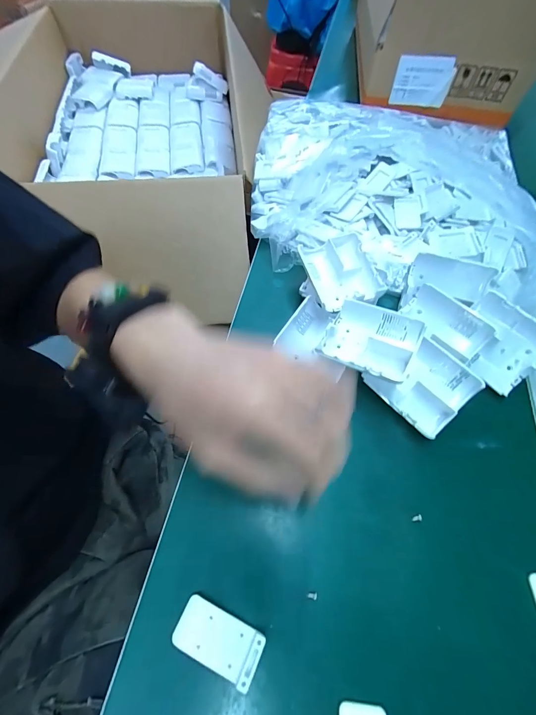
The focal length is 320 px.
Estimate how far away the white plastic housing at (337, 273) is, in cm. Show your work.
Edge pixels: (348, 234), (372, 303)
Physical size ≈ 7.7 cm
Apparent size = √((372 − 348)² + (303 − 234)²) = 73 px
Distance = focal length × physical size ÷ apparent size = 320 × 7.7 ÷ 73 = 33.8 cm
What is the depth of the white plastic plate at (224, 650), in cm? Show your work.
Edge pixels: (178, 619), (257, 668)
Physical size ≈ 5.9 cm
Apparent size = √((257 − 178)² + (668 − 619)²) = 93 px
Distance = focal length × physical size ÷ apparent size = 320 × 5.9 ÷ 93 = 20.3 cm
